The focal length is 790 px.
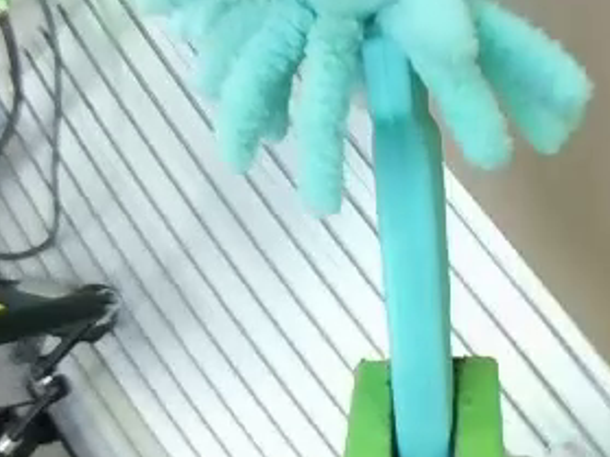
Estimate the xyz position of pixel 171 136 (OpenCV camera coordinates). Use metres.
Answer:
(-0.117, -0.079, 0.683)

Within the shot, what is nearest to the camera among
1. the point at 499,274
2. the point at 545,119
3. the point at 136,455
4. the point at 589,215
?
the point at 545,119

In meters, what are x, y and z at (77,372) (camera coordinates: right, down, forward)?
(-0.226, 0.142, 0.755)

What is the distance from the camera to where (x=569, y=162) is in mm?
396

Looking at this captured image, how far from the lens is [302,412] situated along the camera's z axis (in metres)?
0.64

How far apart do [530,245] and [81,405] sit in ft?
1.69

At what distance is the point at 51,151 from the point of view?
74.9cm

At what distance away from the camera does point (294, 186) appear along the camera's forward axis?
632 millimetres

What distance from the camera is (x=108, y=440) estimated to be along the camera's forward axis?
745mm

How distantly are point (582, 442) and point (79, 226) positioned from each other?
0.49 metres

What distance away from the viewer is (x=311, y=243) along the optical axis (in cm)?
63.0

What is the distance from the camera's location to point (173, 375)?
2.302 ft

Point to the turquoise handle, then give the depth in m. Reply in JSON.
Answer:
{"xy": [416, 313], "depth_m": 0.114}

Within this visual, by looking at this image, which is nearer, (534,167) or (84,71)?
(534,167)

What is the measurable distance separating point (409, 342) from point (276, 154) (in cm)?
52.8

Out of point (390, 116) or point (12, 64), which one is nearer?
point (390, 116)

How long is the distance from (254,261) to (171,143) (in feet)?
0.42

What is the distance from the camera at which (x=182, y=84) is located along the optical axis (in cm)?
67.6
